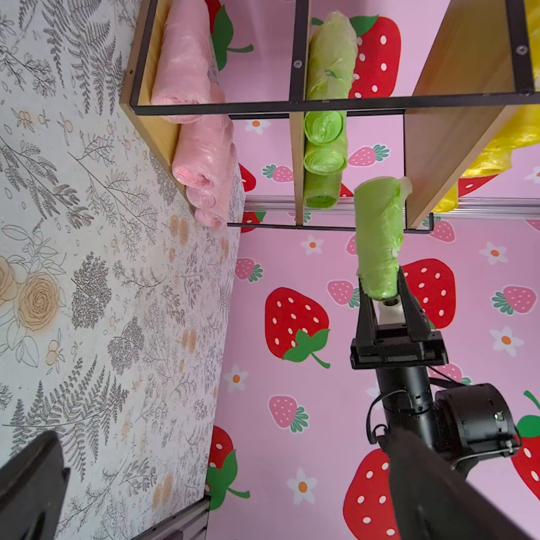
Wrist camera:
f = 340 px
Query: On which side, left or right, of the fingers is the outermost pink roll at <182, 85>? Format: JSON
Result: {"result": "left"}
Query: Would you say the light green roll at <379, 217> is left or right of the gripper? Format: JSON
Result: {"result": "right"}
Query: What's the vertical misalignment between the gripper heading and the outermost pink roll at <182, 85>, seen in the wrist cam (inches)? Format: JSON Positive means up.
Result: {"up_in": 3.0}
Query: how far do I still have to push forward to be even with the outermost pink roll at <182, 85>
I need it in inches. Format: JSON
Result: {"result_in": 12.6}
